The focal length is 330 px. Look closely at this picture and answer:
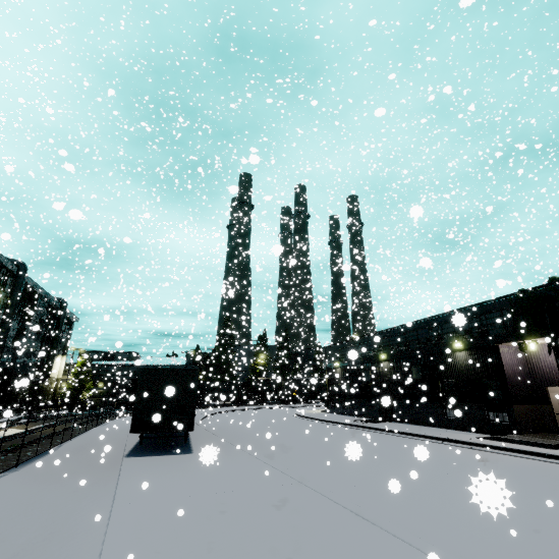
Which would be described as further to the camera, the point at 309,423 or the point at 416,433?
the point at 309,423

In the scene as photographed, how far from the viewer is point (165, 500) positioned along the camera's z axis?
8.66 m

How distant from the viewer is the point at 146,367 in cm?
1550

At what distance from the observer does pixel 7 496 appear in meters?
9.89

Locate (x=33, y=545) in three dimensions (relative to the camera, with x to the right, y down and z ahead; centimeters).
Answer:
(-513, 555, 729)

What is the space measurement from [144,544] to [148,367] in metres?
9.98

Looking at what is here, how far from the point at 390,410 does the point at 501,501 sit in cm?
3054

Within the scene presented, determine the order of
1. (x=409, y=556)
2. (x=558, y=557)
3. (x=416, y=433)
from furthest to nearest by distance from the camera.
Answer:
(x=416, y=433) → (x=558, y=557) → (x=409, y=556)

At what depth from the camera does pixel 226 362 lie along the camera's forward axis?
77886 mm

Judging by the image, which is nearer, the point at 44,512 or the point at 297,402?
the point at 44,512

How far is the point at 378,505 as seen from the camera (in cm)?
883

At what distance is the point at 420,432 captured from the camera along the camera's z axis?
21.6 meters

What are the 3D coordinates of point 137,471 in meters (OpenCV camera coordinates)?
(-4.83, 6.62, 11.74)

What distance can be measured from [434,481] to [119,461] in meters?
13.7

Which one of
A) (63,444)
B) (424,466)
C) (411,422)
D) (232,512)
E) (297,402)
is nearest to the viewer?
(232,512)

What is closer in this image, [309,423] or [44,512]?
[44,512]

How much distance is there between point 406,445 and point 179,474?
502 inches

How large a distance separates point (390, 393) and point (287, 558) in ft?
86.8

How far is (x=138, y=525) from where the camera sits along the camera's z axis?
7054mm

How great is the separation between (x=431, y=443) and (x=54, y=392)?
62.7 meters

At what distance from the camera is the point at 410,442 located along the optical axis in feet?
63.1

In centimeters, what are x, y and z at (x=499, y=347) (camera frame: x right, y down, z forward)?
(1355, 421, 1977)

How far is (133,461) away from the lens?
13.4 metres
